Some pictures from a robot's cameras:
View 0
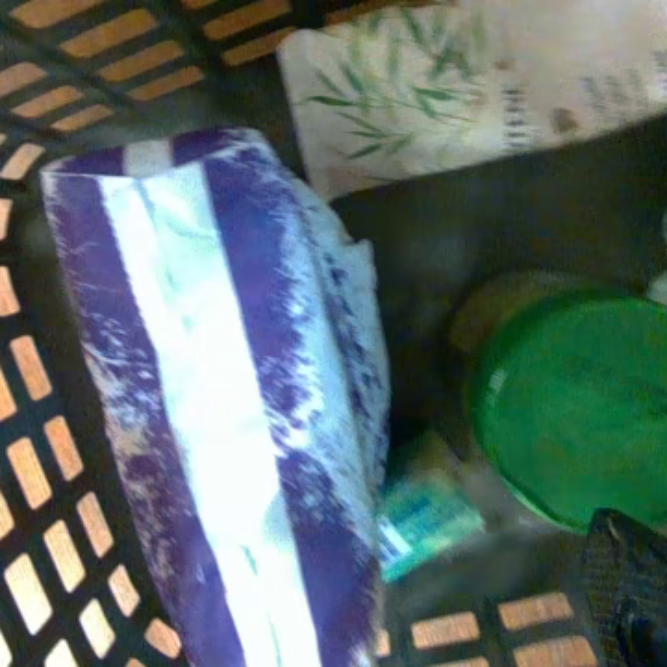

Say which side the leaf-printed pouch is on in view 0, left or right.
right

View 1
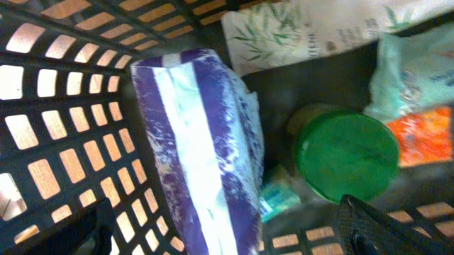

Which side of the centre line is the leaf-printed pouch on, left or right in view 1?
right

